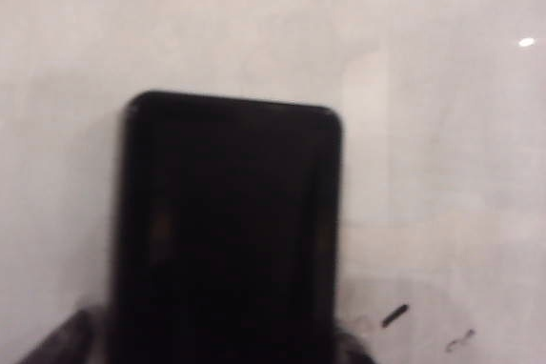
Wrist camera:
### Distance of the whiteboard at column 32, row 67 from the gripper fingertips?
~6.9 centimetres

